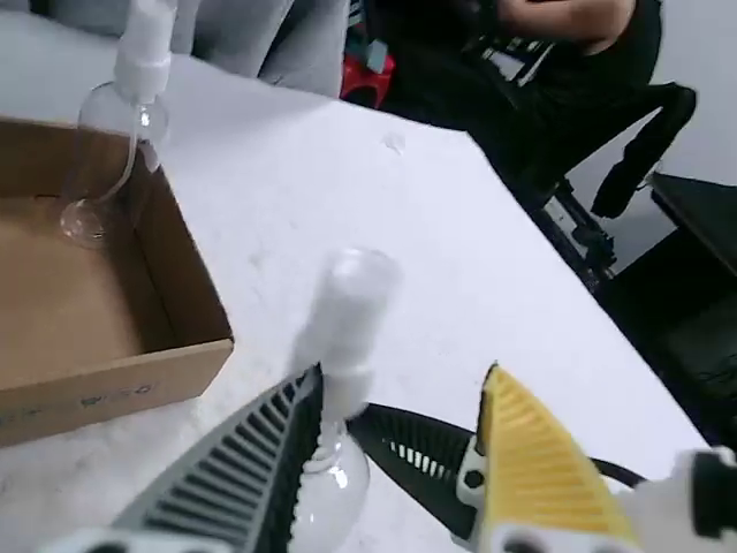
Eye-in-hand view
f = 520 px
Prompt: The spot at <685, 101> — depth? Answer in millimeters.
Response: 1193 millimeters

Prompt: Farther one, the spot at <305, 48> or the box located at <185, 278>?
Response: the spot at <305, 48>

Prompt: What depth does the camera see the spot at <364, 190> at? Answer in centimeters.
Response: 49.3 centimeters

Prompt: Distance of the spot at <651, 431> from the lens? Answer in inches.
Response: 17.4 inches

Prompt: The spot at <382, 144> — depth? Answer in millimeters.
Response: 570 millimeters

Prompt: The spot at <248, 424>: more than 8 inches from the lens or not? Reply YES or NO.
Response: NO

